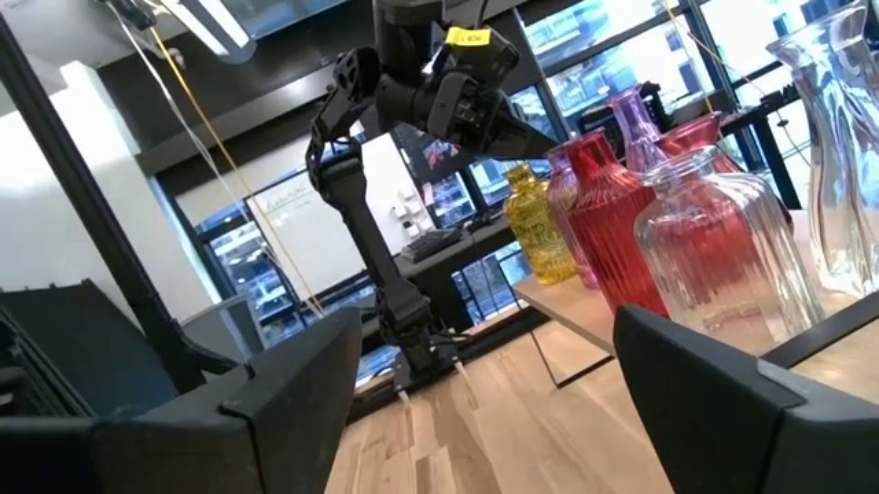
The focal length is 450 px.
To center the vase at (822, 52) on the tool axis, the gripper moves 16cm right and 7cm up.
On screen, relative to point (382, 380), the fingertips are higher.
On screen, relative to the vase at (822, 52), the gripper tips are lower.
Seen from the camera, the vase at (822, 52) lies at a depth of 20cm.
